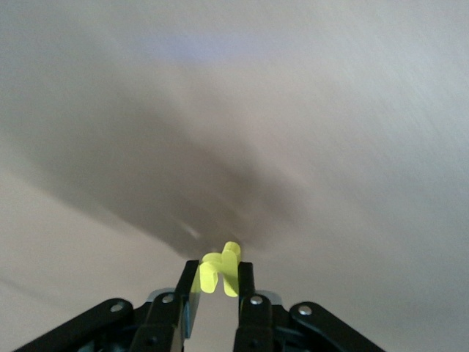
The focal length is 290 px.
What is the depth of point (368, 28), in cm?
10.4
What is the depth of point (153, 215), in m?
0.164
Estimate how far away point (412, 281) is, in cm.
16.0
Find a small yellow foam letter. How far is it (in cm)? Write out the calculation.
Location: (220, 268)
Endpoints: (199, 267), (237, 269)
Size in pixels = sqrt((237 - 199)^2 + (269 - 267)^2) = 38 px
True size: about 2.1 cm
Distance = focal length * true size / size in pixels = 290 * 2.1 / 38 = 16.0 cm
